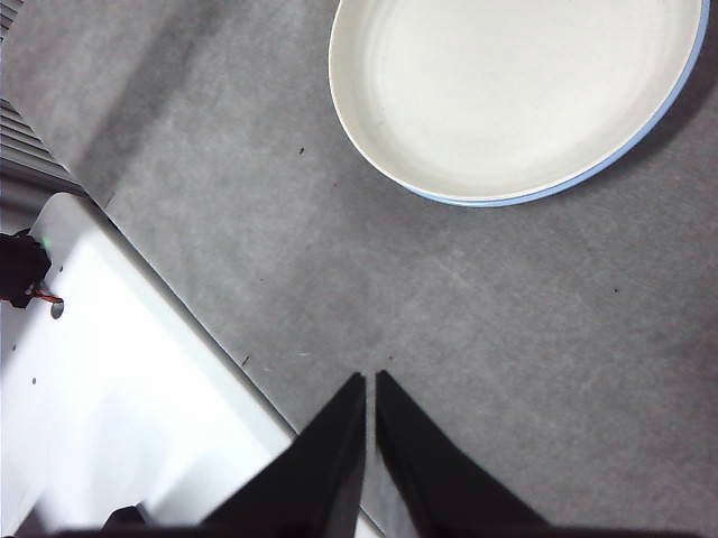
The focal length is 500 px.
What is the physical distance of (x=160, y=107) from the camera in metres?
0.453

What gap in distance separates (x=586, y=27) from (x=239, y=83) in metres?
0.261

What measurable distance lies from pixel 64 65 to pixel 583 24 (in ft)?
1.696

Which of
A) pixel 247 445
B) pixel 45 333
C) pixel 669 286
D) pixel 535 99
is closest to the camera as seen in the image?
pixel 669 286

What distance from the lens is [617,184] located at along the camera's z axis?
268mm

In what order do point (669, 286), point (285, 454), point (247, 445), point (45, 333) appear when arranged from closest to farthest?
1. point (285, 454)
2. point (669, 286)
3. point (247, 445)
4. point (45, 333)

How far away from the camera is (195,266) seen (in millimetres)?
401

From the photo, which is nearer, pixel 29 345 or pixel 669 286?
pixel 669 286

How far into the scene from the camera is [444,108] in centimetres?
31.4

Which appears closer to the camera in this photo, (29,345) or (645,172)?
(645,172)

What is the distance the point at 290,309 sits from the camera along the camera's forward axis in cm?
35.2

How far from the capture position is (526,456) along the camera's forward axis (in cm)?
26.7

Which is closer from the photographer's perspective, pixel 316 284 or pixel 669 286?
pixel 669 286

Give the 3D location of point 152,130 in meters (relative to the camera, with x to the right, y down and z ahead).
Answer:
(-0.193, -0.122, 0.453)

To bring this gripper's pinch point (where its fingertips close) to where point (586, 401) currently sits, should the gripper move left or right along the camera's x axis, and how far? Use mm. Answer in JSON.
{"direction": "right", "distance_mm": 110}

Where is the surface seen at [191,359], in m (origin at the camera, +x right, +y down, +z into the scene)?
(-0.133, 0.069, 0.382)

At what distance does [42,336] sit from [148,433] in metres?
0.168

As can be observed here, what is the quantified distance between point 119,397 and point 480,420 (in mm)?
291

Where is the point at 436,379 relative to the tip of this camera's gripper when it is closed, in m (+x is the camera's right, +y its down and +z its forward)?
(0.039, 0.036, 0.173)

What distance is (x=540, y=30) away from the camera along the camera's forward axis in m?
0.292

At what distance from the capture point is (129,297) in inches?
16.73

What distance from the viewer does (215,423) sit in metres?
0.359

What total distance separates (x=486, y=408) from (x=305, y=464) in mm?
218

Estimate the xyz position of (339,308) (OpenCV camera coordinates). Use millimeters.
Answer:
(-19, 27, 334)

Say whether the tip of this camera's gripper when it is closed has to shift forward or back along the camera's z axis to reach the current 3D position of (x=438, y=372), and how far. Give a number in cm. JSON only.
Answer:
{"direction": "forward", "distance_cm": 17.3}

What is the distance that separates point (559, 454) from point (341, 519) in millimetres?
209

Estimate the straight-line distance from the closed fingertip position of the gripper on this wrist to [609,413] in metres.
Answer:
0.181
